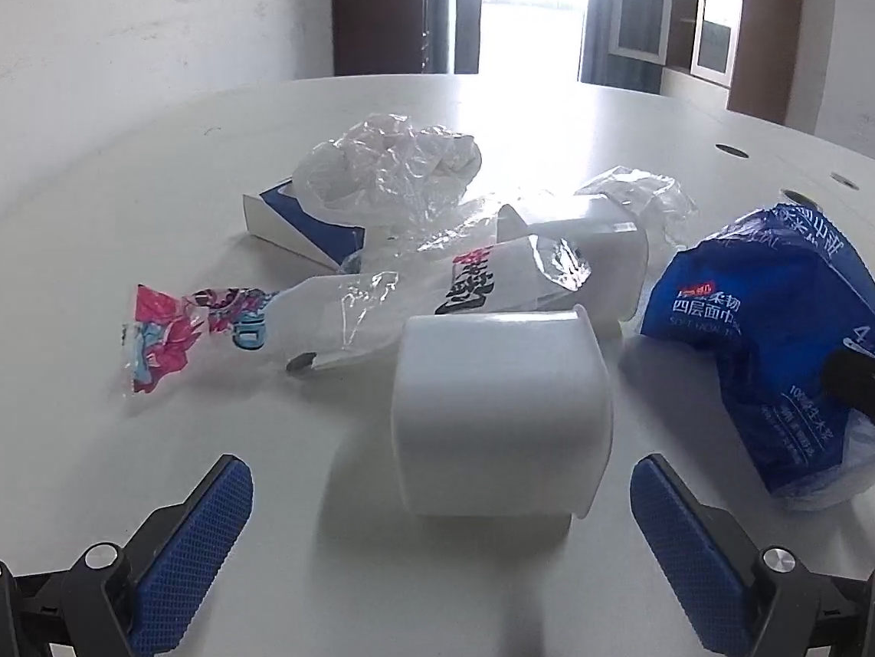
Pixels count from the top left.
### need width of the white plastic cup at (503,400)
My estimate is 6.4cm.

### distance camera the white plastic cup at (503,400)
About 13.1cm.

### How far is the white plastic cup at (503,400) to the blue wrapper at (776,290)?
They're about 13.1cm apart.

